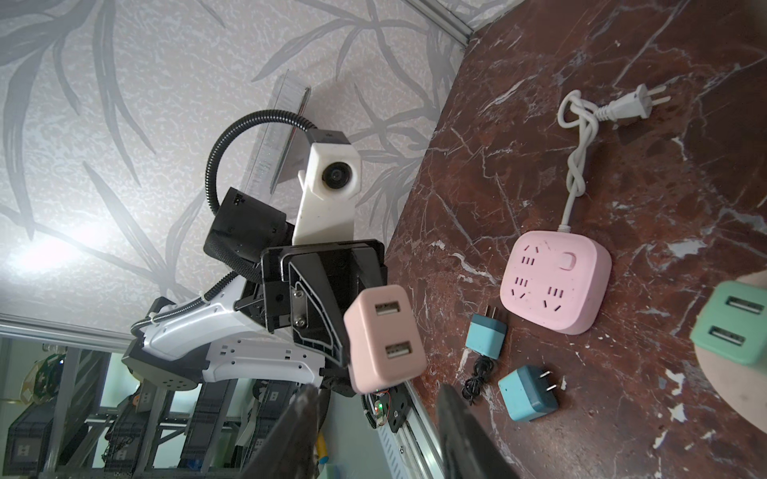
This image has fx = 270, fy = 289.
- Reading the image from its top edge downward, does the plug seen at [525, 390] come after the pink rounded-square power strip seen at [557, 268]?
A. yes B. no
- A
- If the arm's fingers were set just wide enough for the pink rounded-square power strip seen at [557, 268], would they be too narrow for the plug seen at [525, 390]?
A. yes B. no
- B
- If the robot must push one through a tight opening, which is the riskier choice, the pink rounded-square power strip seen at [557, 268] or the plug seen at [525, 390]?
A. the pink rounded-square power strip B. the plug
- A
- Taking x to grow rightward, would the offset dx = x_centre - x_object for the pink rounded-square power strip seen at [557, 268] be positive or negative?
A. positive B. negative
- B
